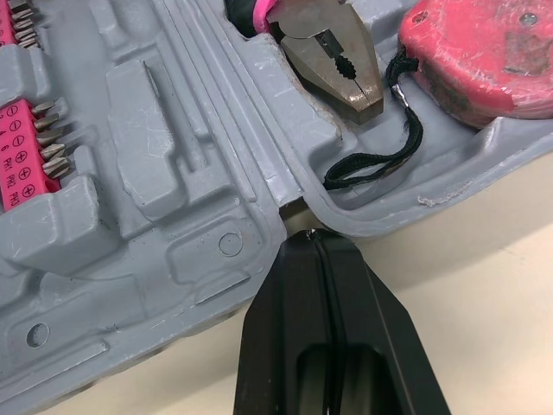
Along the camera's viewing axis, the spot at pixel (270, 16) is 12cm out.
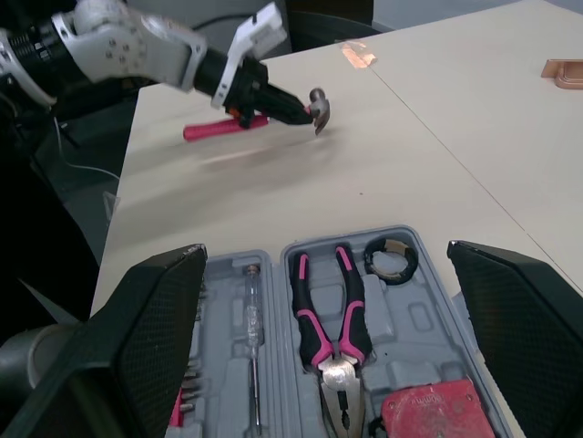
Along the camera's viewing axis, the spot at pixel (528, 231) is 33cm out.
